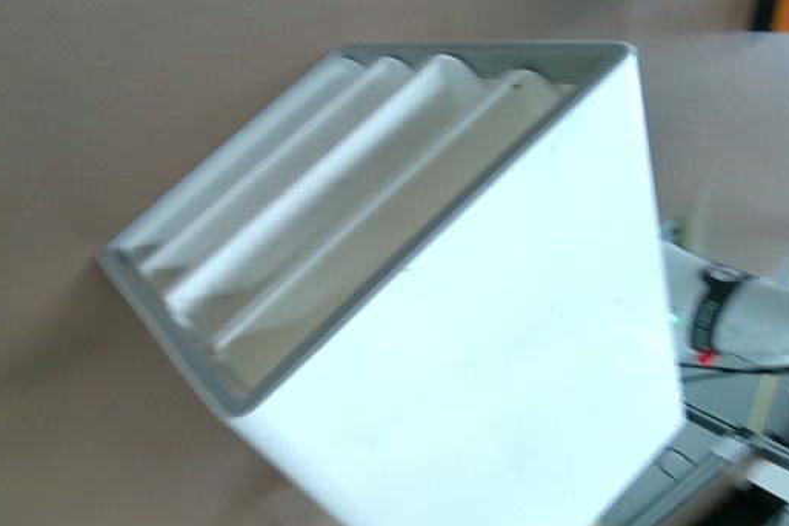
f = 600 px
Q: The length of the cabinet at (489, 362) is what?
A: Around 43.0cm long.
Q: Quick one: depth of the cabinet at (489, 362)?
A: Maybe 33.7cm.
